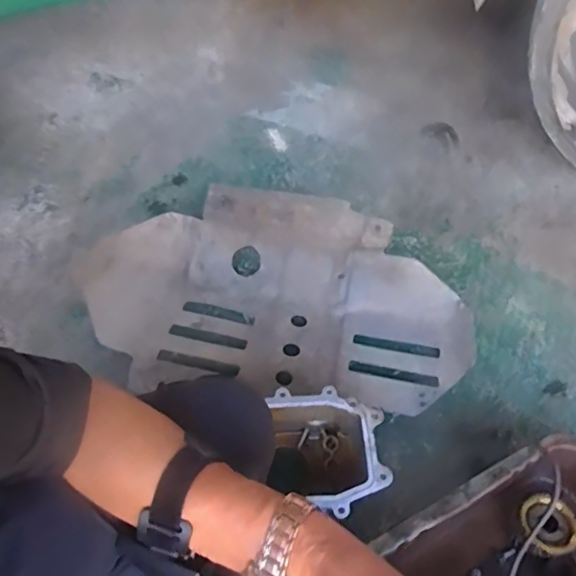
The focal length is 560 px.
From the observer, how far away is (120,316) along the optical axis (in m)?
0.962

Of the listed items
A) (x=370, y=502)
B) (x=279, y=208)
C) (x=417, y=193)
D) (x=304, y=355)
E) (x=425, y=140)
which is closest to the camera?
(x=370, y=502)

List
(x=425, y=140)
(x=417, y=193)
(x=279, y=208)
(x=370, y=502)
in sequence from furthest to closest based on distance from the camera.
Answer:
(x=425, y=140) → (x=417, y=193) → (x=279, y=208) → (x=370, y=502)

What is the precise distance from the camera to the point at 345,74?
4.803 feet

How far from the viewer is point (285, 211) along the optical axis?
1067 millimetres

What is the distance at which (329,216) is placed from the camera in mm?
1055

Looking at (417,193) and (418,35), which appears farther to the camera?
(418,35)

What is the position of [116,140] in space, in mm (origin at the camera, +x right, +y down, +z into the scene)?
(-391, -336, 1276)

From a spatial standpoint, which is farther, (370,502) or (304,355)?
(304,355)

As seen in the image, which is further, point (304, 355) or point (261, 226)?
point (261, 226)

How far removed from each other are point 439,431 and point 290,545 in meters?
0.618

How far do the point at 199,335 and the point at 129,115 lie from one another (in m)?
0.656

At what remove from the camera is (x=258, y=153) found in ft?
4.291

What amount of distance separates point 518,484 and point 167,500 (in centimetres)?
65.6

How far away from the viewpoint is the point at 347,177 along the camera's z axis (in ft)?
4.144

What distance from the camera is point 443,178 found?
1.359 m

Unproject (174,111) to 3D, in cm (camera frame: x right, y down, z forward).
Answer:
(-27.5, -42.7, 136.2)

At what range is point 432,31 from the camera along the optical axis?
140.7 centimetres

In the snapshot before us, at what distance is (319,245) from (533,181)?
22.25 inches

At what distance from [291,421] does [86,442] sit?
1.590 ft

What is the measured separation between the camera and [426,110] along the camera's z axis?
1385 millimetres

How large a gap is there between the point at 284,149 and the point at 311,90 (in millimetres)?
210

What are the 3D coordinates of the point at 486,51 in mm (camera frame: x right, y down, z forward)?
(461, -550, 1331)
